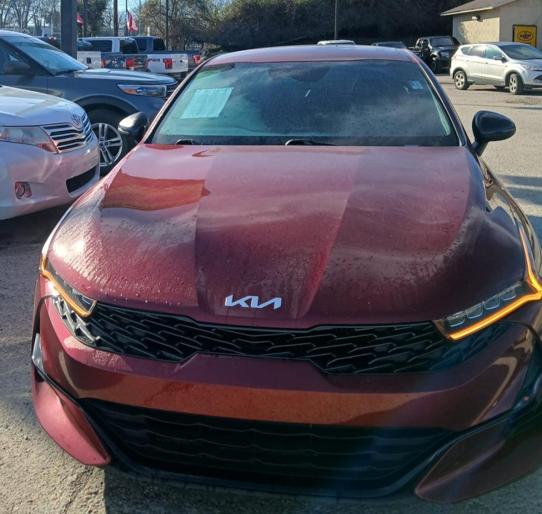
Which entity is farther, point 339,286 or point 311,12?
point 311,12

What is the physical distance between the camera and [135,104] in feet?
24.6

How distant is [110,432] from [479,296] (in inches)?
46.0

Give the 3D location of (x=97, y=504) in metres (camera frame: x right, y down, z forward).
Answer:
(-0.59, 0.84, 2.21)

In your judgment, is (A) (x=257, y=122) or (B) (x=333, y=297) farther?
(A) (x=257, y=122)

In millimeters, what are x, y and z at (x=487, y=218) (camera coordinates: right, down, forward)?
(746, -132, 2240)

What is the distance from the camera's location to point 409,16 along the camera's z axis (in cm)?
4362

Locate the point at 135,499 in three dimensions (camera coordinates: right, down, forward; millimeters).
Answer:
(-461, 824, 2205)

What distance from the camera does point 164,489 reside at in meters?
2.24

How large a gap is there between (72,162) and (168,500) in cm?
372

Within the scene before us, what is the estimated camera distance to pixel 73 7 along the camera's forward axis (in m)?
11.3

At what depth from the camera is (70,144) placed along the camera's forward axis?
5387 millimetres

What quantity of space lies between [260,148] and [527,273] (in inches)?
56.0

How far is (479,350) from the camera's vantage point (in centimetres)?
182

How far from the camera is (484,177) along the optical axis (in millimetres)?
2715

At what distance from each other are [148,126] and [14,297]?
134 cm

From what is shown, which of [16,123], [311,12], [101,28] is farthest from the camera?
[101,28]

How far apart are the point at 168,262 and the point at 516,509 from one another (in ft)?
4.64

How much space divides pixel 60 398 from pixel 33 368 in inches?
9.3

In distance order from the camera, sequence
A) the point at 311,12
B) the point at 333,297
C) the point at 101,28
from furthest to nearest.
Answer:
the point at 101,28 → the point at 311,12 → the point at 333,297

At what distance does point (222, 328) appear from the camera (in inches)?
71.8

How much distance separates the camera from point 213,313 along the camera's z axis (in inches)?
72.3

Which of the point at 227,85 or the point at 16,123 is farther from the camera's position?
the point at 16,123
